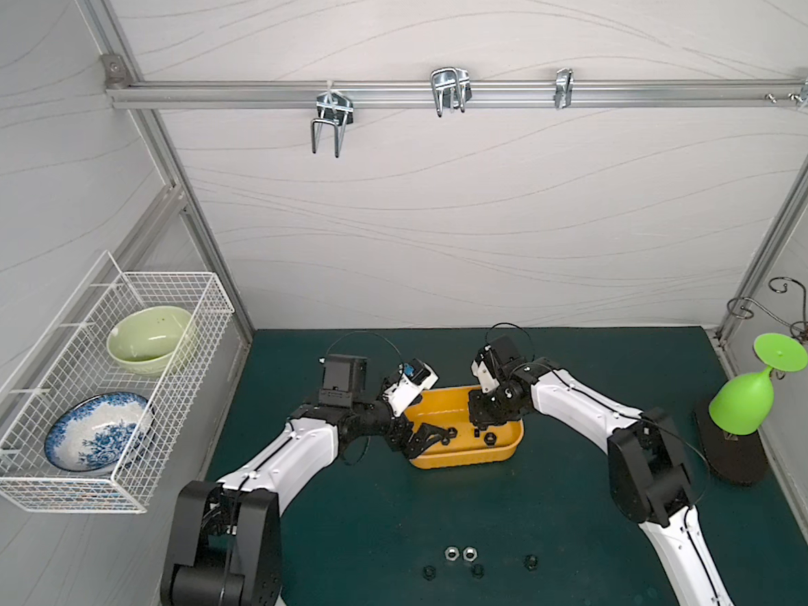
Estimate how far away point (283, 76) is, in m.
0.814
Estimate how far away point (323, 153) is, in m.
0.757
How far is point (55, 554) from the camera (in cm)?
67.3
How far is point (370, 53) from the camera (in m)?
0.789
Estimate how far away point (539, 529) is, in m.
0.920
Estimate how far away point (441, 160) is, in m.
0.918
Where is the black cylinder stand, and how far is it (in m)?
(750, 458), 0.998 m
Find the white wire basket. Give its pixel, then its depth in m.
(96, 413), 0.649 m
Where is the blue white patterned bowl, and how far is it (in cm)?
(98, 435), 65.5 cm
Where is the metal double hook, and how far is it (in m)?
(333, 107), 0.797 m
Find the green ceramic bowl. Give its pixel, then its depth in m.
(143, 341), 0.732 m
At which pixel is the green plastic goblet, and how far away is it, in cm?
(742, 405), 80.3 cm
